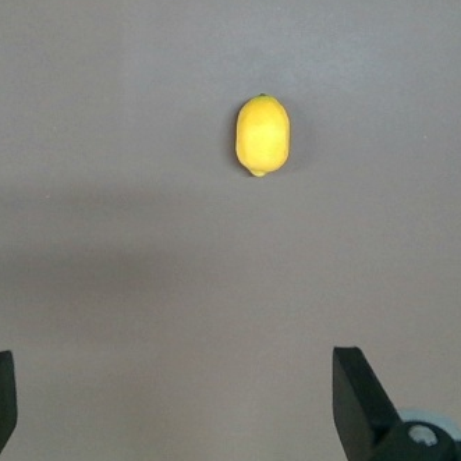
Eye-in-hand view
The lemon: nearer than 200 millimetres to the end effector's fingertips? Write 1 for yes and 0 for no.

0

